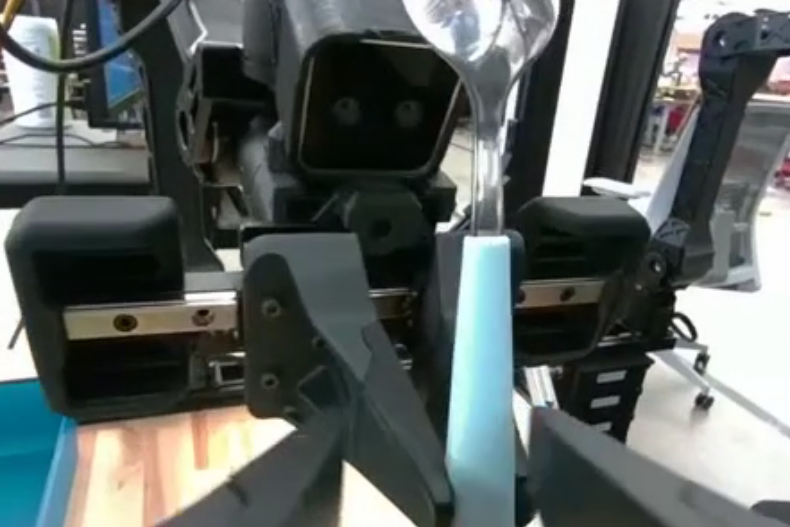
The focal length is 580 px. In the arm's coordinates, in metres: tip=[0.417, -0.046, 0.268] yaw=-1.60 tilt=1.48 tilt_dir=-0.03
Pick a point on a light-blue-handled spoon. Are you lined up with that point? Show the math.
Light-blue-handled spoon: pixel (477, 359)
Where the gripper would land, going straight down: (437, 472)
Error right in the image ≈ 0.006 m
Error up in the image ≈ 0.005 m
Image right, in the arm's axes = (cos(yaw), sin(yaw)) = (cos(-1.60), sin(-1.60)) = (-0.029, -1.000)
Image up, in the arm's axes = (-sin(yaw), cos(yaw)) = (1.000, -0.029)
Move = error right · image right + error up · image up = 0.006 · (-0.029, -1.000) + 0.005 · (1.000, -0.029) = (0.005, -0.006) m
Target = tip + move = (0.417, -0.046) + (0.005, -0.006) = (0.422, -0.052) m
Length of the move = √(0.005² + (-0.006)²) = 0.008 m
Lined up (within 0.02 m)? 0.008 < 0.02, so yes
